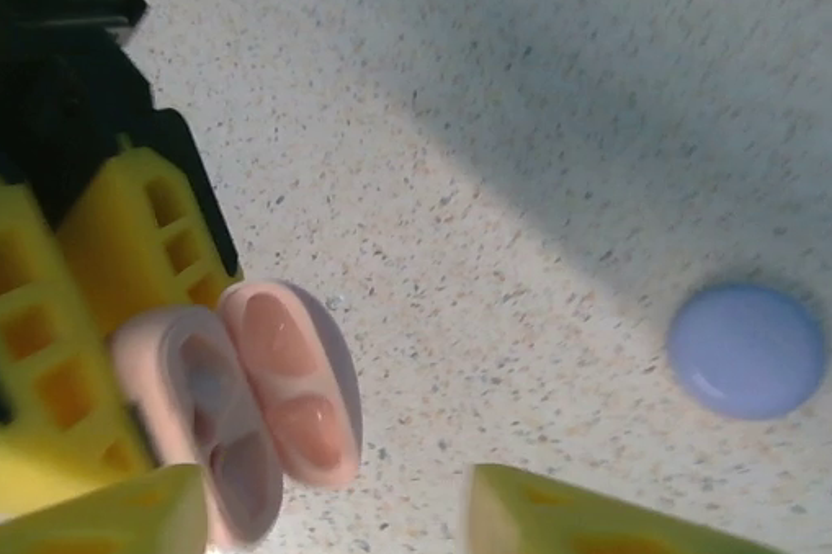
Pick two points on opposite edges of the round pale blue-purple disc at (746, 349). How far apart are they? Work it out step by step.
True size ≈ 4.9 cm
Edges: (746, 283), (746, 419)
Size in the image = 419 − 283 = 136 px
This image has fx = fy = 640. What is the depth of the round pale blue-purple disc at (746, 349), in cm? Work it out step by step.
Depth = focal length × true size / size in the image = 640 × 4.9 / 136 = 23.1 cm
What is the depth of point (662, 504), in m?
0.236
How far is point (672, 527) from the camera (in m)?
0.069
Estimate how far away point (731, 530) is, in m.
0.227
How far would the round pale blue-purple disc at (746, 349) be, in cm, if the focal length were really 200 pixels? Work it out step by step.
Depth = focal length × true size / size in the image = 200 × 4.9 / 136 = 7.2 cm
